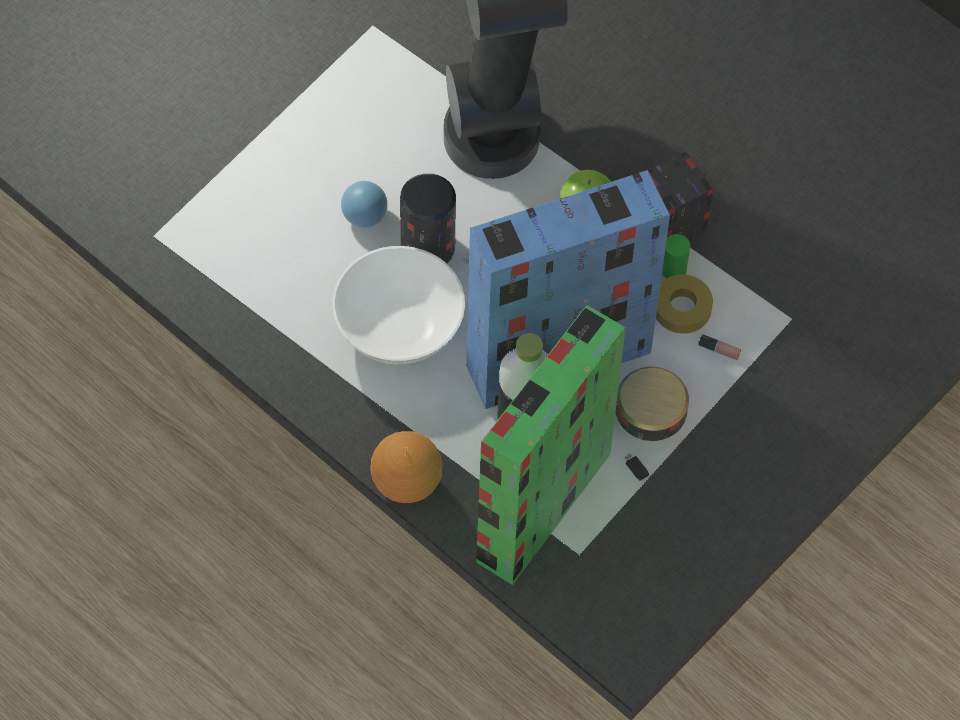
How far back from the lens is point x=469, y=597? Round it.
4.1 meters
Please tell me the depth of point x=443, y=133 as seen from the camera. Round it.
3.7 meters
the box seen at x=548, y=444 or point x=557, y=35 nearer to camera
the box seen at x=548, y=444
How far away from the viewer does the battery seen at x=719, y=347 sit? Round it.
3.6 meters
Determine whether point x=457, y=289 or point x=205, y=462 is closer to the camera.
point x=457, y=289
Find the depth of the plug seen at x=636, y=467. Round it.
3.5 meters
